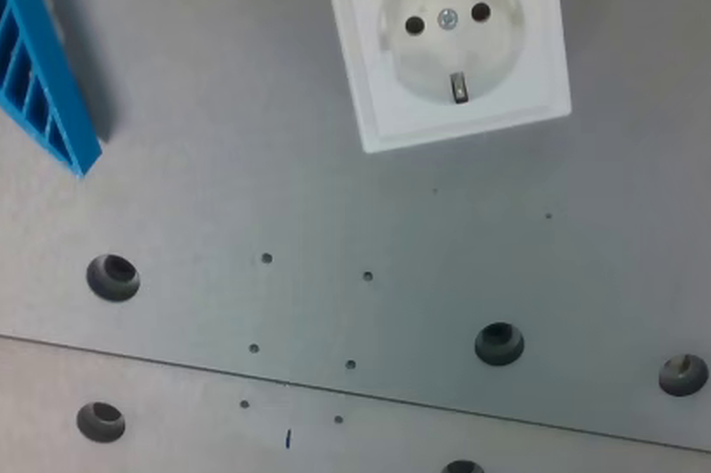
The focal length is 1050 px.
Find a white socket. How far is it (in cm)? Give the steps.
Location: (448, 25)
Edges: (343, 46), (559, 7)
Size in the image = sqrt((559 - 343)**2 + (46 - 7)**2) = 219 px
Actual size ~ 5.9 cm
Depth = focal length * actual size / size in the image = 1050 * 5.9 / 219 = 28.3 cm
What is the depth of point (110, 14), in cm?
33.2
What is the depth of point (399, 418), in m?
0.402
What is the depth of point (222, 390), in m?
0.396
